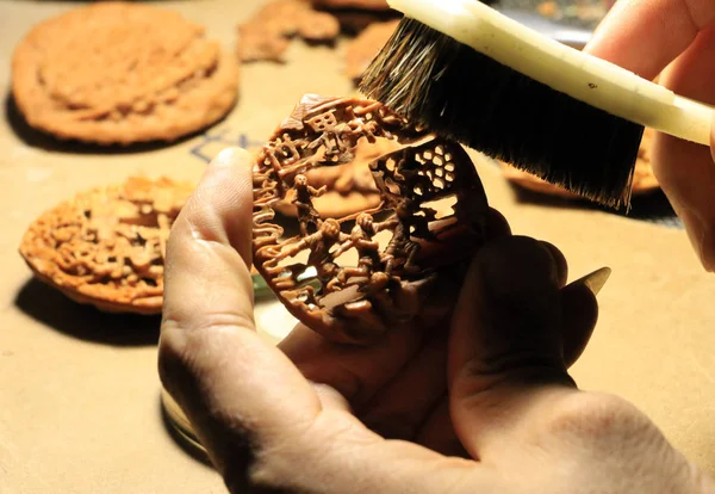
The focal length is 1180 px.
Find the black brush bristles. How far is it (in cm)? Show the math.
Location: (505, 113)
Endpoints: (377, 56), (632, 173)
Size in the image = √((632 - 377)² + (173 - 56)²) = 281 px
Physical size ≈ 5.7 cm
Distance from the camera = focal length × physical size / size in the image = 1180 × 5.7 / 281 = 23.9 cm
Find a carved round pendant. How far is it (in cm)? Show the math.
Location: (367, 242)
Endpoints: (319, 97), (403, 323)
Size in the image = √((403 - 319)² + (323 - 97)²) = 241 px
Physical size ≈ 5.2 cm
Distance from the camera = focal length × physical size / size in the image = 1180 × 5.2 / 241 = 25.5 cm
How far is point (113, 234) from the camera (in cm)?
34.9
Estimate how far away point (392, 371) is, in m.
0.268
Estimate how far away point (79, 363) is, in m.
0.333
